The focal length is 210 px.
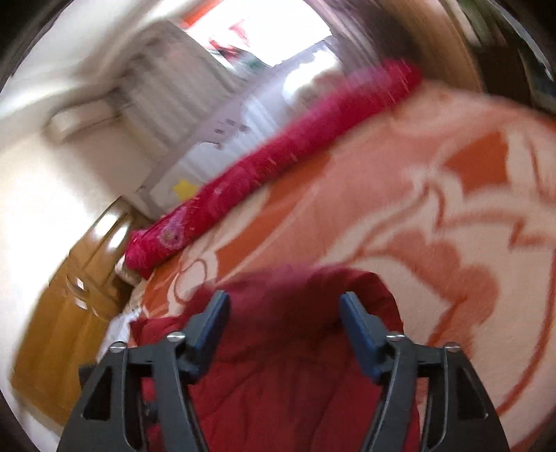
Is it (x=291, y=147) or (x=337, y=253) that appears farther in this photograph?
(x=291, y=147)

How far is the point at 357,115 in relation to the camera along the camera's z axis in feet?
2.14

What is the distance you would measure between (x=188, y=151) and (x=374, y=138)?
4.128 ft

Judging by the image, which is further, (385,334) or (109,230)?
(109,230)

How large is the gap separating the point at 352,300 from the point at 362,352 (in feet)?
0.11

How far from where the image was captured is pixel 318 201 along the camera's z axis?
0.50m

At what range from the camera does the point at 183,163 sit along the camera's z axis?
1.38 metres

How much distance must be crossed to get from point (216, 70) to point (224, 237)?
68.23 inches

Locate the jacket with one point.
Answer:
[295,382]

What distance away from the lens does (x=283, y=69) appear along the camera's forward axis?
0.99 m

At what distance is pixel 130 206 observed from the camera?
4.945 feet

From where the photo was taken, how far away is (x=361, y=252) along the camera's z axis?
318 millimetres

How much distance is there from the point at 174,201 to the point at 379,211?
163.0 centimetres

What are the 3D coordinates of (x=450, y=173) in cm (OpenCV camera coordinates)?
(30.0, -11.5, 28.3)

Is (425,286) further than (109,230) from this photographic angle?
No

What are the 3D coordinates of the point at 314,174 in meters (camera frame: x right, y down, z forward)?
(0.097, -0.192, 0.622)

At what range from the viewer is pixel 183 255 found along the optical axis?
90.3 cm

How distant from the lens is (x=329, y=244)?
377 millimetres
